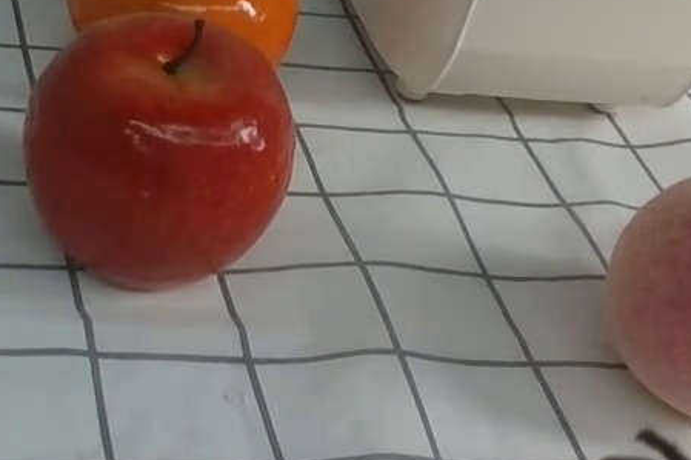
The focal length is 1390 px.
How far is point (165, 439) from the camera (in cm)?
36.6
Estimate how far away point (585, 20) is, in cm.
50.2
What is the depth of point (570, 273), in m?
0.474
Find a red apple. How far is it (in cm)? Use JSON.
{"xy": [162, 122], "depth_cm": 36.9}
